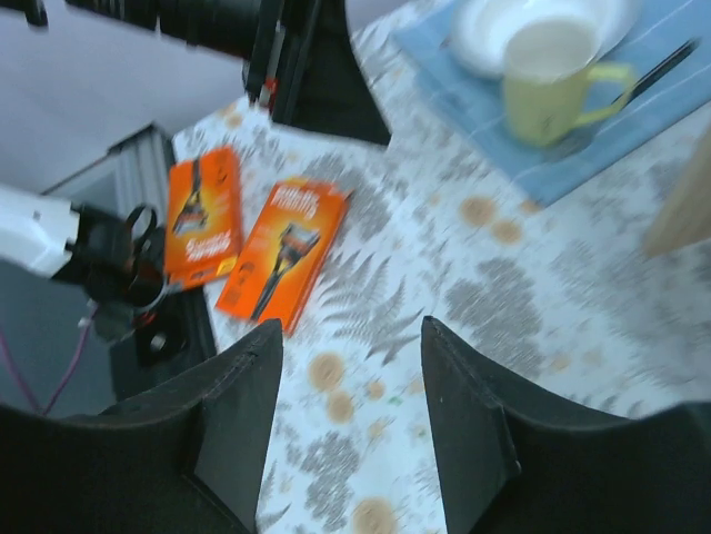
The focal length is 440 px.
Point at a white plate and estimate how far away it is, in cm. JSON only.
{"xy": [484, 25], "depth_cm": 55.8}
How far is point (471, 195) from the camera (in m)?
0.488
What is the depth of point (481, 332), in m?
0.424
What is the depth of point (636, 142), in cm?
44.8
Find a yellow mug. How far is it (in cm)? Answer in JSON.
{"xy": [551, 67], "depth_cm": 42.3}
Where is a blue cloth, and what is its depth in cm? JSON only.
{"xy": [468, 100], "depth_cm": 53.1}
